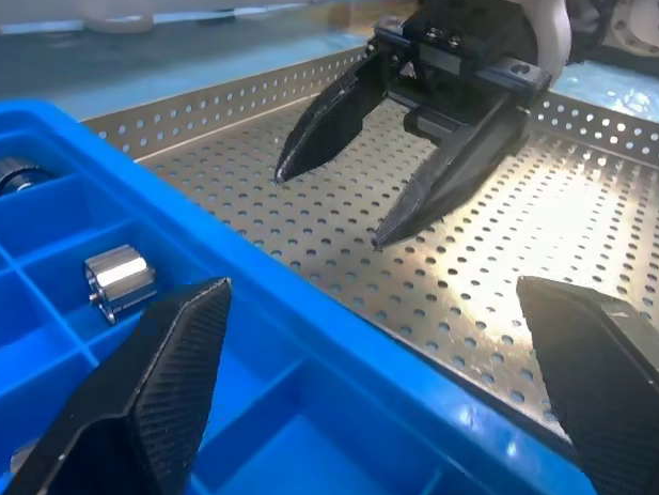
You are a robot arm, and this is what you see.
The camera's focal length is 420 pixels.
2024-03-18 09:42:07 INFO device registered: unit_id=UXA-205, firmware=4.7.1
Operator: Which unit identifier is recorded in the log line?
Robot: The recorded unit identifier is UXA-205.
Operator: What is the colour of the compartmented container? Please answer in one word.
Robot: Blue
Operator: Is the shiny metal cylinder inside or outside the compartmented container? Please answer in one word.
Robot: Inside
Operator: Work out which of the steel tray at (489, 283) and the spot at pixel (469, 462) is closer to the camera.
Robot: the spot at pixel (469, 462)
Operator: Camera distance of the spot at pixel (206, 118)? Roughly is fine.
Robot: approx. 365 millimeters
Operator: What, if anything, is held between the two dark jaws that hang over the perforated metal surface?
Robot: Nothing is held between those jaws.
